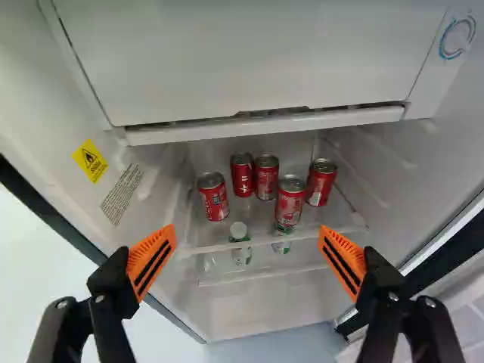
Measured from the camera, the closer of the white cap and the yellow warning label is the yellow warning label.
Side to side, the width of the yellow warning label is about 3.2 centimeters.
